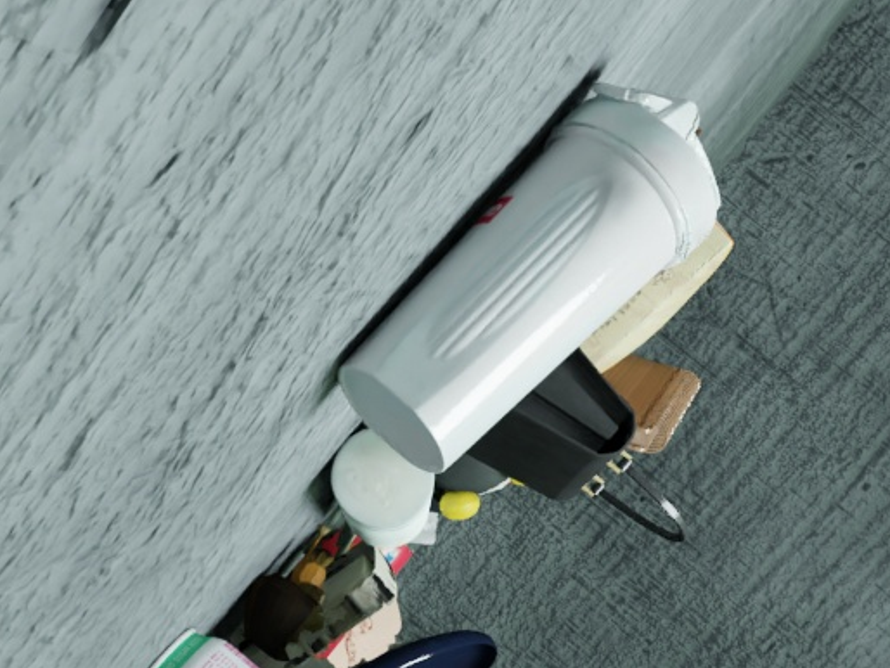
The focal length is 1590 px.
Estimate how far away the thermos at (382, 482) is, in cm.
110.8
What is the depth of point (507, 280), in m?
0.740
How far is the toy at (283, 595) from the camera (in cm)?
114.1
